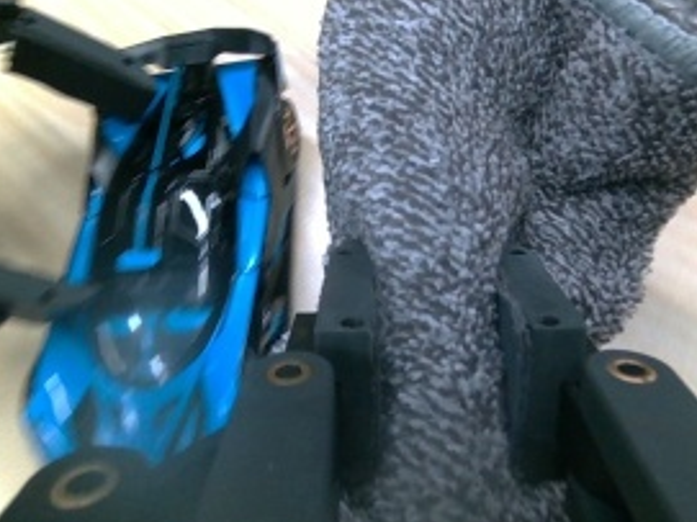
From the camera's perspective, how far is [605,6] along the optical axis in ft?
0.28

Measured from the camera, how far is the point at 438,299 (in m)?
0.08

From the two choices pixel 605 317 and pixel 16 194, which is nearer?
pixel 605 317

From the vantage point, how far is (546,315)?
0.07 metres

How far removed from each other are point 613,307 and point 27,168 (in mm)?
222

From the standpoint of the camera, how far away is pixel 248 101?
0.18 meters

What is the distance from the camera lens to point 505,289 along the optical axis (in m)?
0.07

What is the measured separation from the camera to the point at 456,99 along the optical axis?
0.09 m

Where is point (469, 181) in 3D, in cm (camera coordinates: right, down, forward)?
(1.8, -1.2, 8.2)

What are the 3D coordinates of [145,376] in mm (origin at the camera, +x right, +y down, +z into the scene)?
(-55, 31, 155)

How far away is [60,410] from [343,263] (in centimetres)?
11.5

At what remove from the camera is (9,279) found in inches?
5.71

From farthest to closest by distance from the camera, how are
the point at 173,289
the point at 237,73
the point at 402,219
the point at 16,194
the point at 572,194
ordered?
the point at 16,194 > the point at 237,73 > the point at 173,289 > the point at 572,194 > the point at 402,219

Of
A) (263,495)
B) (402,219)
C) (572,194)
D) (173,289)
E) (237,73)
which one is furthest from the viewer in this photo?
(237,73)

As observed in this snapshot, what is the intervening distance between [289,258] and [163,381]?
52mm

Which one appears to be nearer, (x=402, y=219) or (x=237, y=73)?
(x=402, y=219)

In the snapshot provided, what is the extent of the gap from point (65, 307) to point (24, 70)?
0.263 feet

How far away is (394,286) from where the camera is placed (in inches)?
3.06

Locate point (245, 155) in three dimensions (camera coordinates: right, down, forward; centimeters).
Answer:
(-3.2, -3.3, 17.7)

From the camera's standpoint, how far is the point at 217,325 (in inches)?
6.17

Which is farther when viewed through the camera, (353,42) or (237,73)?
(237,73)

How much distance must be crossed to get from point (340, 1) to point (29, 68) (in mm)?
127
